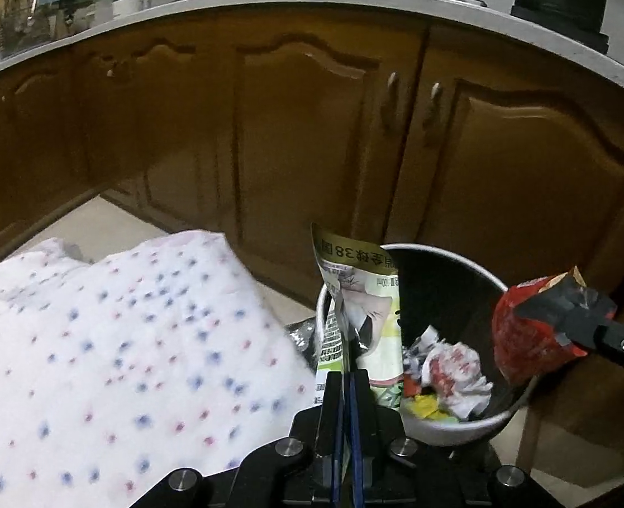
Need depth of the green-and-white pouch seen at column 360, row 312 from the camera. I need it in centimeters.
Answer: ~14.1 cm
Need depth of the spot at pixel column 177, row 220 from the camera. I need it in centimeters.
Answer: ~108.5 cm
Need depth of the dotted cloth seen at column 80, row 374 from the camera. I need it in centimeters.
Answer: ~23.1 cm
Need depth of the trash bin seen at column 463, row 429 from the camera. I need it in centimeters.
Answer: ~19.0 cm
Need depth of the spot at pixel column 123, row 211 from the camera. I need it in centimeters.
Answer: ~129.9 cm
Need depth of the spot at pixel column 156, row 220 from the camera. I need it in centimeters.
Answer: ~116.6 cm
